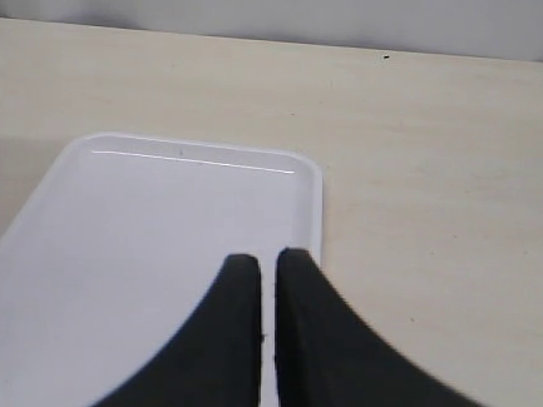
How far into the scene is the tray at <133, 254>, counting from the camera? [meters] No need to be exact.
Roughly 0.41 meters
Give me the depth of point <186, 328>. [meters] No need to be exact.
Roughly 0.09 meters
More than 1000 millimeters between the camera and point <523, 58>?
No
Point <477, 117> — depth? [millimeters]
Roughly 591 millimeters
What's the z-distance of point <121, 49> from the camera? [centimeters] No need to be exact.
Roughly 66 centimeters
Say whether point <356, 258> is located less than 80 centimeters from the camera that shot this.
Yes
